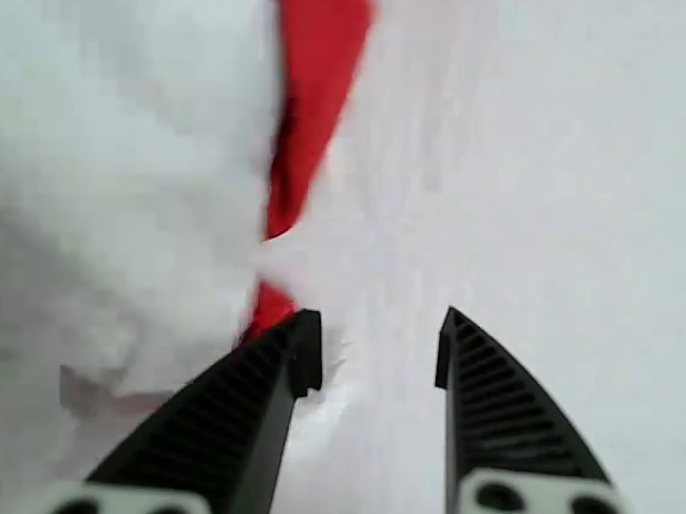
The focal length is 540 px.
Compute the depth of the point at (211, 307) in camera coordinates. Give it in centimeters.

13.4

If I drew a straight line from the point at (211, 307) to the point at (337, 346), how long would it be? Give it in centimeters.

6.2

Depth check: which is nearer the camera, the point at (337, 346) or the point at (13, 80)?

point at (13, 80)

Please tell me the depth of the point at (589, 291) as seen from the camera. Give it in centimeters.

17.5

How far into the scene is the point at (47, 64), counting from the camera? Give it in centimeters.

9.8

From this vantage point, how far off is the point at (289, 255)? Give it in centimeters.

17.1

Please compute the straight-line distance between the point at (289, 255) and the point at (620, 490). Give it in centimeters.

15.9

